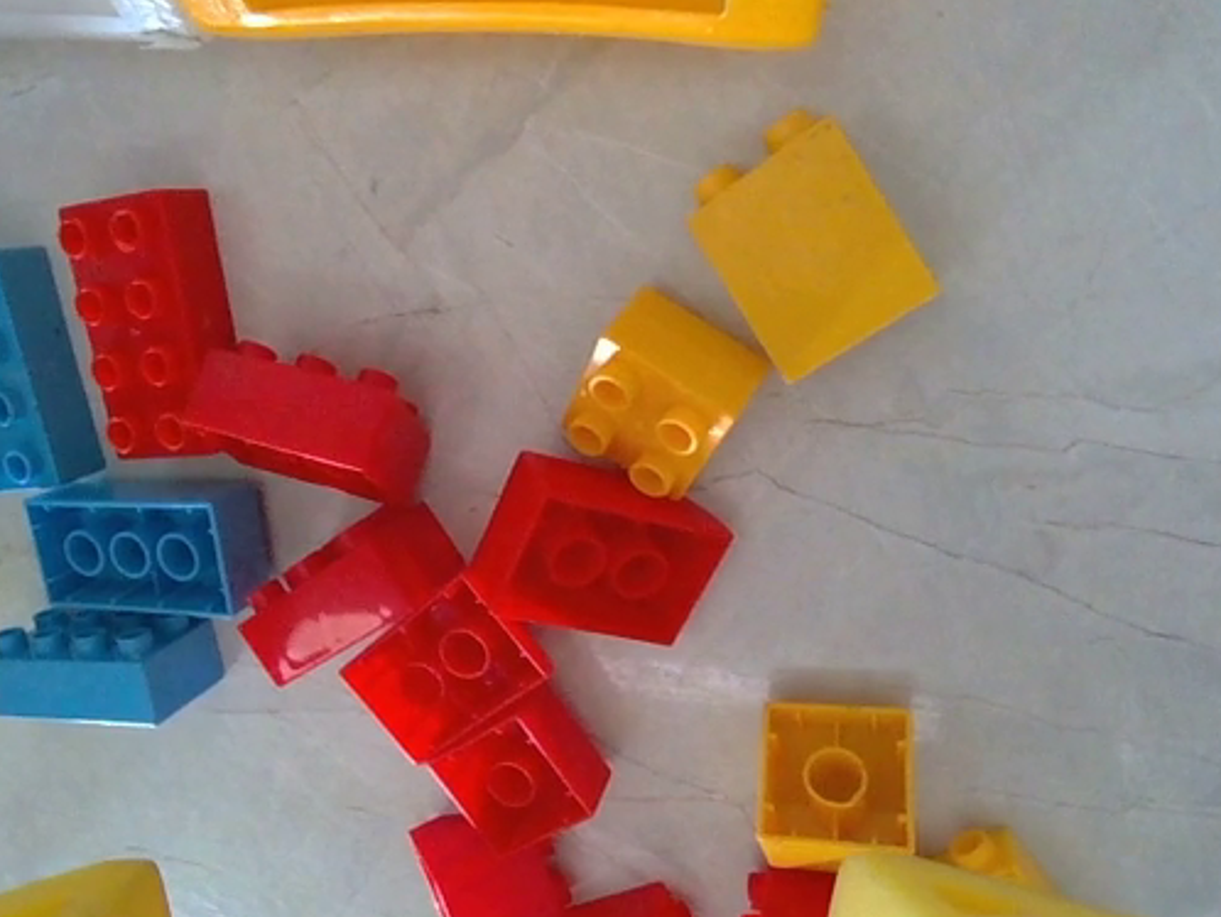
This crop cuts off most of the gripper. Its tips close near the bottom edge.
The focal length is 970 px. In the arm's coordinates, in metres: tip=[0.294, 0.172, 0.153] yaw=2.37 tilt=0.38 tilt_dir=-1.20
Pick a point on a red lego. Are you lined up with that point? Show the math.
Red lego: pixel (153, 302)
Where the gripper would land: (696, 533)
Error right in the image ≈ -0.126 m
Error up in the image ≈ 0.049 m
Image right, in the arm's axes = (cos(yaw), sin(yaw)) = (cos(2.37), sin(2.37)) = (-0.717, 0.697)
Image up, in the arm's axes = (-sin(yaw), cos(yaw)) = (-0.697, -0.717)
Move = error right × image right + error up × image up = -0.126 × (-0.717, 0.697) + 0.049 × (-0.697, -0.717) = (0.056, -0.123) m
Goal = tip + move = (0.294, 0.172) + (0.056, -0.123) = (0.350, 0.049) m
Length of the move = √(0.056² + (-0.123)²) = 0.135 m
Lined up (within 0.02 m)? 0.135 ≥ 0.02, so no
